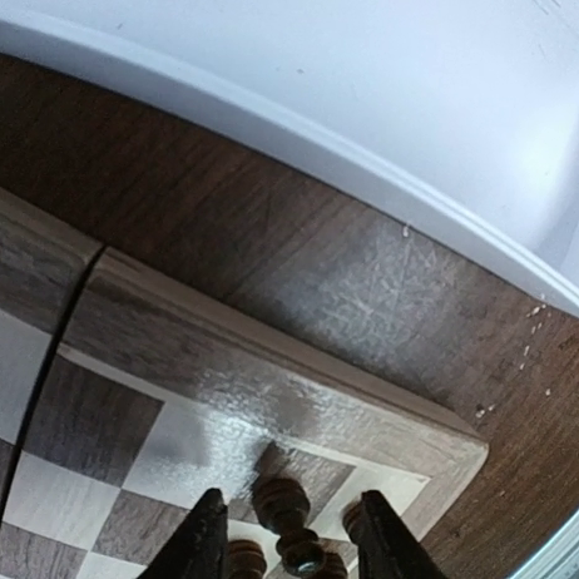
Measured only along the gripper's pointing direction, how far away from the fingertips is the white compartmented tray at (499,112)?
Answer: About 72 millimetres along the axis.
Q: lateral offset of the white compartmented tray at (499,112) from the end effector's fingertips.
Answer: 68 millimetres right, roughly.
For alignment with the pawn at (282,506), what lateral step should the arm take?
Answer: My estimate is 3 millimetres left.
